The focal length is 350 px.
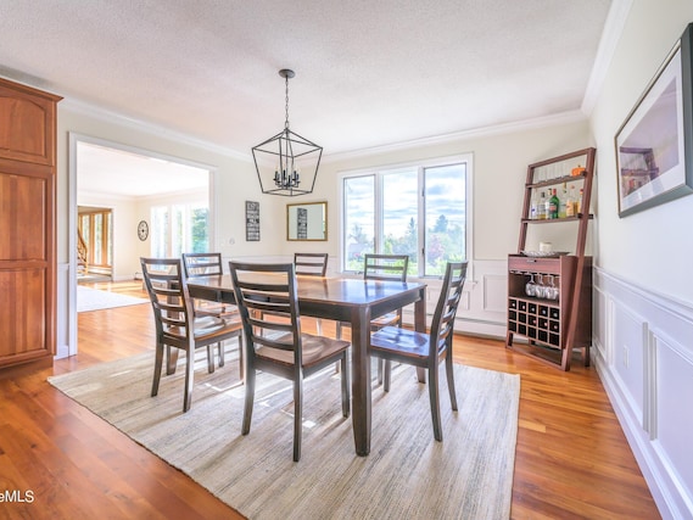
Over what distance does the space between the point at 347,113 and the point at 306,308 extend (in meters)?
2.34

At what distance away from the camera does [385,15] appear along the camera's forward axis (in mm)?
2016

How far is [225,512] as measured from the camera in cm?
137

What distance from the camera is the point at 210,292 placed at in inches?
95.7

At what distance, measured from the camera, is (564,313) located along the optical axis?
121 inches

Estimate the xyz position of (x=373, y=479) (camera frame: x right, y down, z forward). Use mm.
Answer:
(115, 982, 1575)

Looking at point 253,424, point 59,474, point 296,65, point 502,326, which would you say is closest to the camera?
point 59,474

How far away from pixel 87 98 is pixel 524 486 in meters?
4.25

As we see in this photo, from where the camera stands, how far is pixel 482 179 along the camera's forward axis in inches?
160

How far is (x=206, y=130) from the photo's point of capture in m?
4.00

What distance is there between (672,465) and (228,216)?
466cm

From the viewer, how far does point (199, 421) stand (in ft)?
6.65

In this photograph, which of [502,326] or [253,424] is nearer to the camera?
[253,424]

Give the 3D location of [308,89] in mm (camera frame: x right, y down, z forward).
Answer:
(-327, -1439, 2937)

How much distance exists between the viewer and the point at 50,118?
280 cm

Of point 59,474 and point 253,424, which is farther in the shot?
point 253,424

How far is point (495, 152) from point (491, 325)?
1.94 m

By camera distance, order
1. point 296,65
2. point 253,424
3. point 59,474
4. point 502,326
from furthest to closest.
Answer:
point 502,326 → point 296,65 → point 253,424 → point 59,474

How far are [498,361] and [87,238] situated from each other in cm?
1224

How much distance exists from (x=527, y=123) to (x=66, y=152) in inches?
179

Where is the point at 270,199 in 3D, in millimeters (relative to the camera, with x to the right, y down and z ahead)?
(-1210, -966, 5485)

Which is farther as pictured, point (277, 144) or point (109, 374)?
point (277, 144)

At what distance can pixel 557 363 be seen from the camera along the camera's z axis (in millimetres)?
3113
